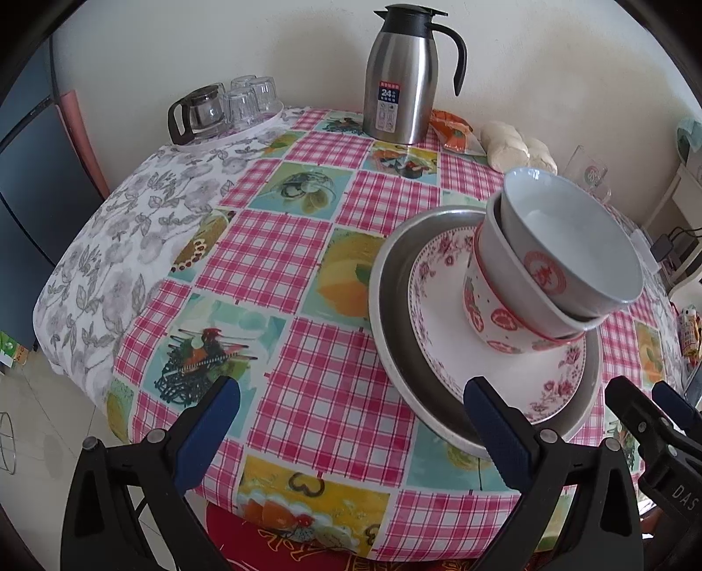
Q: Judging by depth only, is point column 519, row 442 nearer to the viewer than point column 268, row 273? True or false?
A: True.
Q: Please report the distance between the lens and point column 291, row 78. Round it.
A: Roughly 0.48 m.
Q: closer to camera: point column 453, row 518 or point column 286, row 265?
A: Point column 453, row 518.
